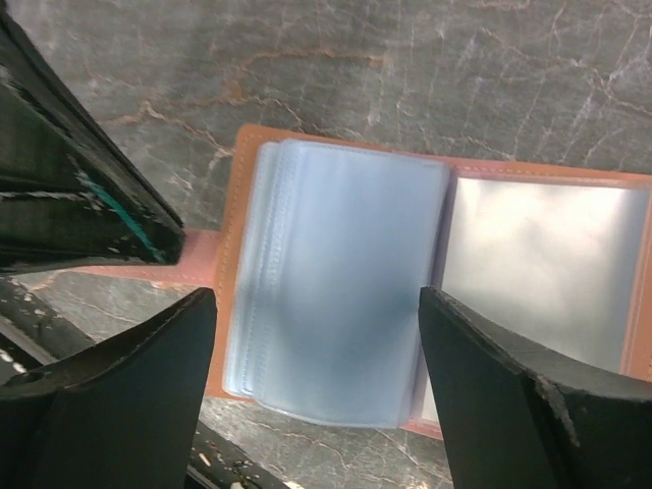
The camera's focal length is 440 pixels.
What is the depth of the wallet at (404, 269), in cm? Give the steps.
Real size ~ 9.5 cm
Endpoints: (385, 427), (419, 155)
Size in the image = sqrt((419 - 385)**2 + (427 - 155)**2) = 274 px
Distance = focal length * real size / size in the image = 440 * 9.5 / 274 = 15.3 cm
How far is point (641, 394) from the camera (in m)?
0.059
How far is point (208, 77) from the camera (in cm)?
19.9
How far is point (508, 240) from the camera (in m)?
0.146
